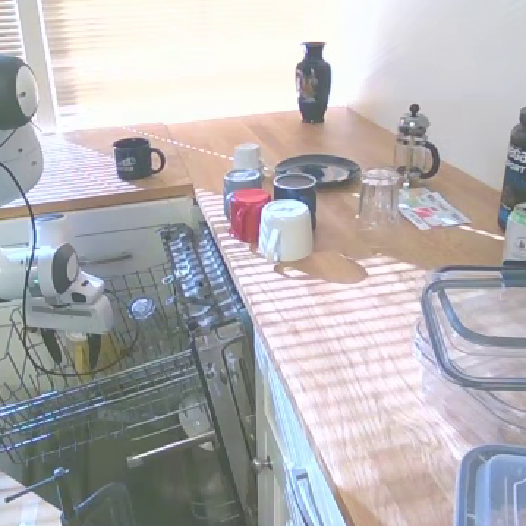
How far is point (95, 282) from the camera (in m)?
1.165
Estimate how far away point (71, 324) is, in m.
1.186
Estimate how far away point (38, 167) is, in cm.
92.0
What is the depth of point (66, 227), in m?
1.125
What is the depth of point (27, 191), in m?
0.931
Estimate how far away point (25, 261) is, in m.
1.025
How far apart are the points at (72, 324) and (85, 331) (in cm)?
3.1
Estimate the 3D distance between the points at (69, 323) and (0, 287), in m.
0.210
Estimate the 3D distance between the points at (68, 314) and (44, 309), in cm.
5.6
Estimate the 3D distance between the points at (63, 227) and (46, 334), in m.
0.270
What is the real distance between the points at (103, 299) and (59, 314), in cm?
10.3
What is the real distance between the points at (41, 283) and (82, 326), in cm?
19.0
